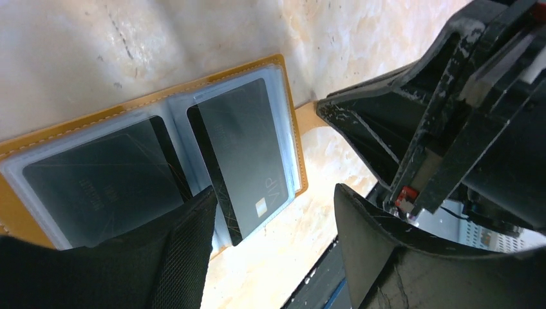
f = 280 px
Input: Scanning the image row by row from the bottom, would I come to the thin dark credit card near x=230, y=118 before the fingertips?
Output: no
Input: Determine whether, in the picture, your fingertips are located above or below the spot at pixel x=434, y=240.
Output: above
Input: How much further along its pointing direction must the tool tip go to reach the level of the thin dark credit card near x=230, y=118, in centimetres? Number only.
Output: 2.7
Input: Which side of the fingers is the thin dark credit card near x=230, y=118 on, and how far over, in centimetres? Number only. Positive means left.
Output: 2.5
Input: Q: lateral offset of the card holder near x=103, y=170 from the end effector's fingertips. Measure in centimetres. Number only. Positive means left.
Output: 7.1
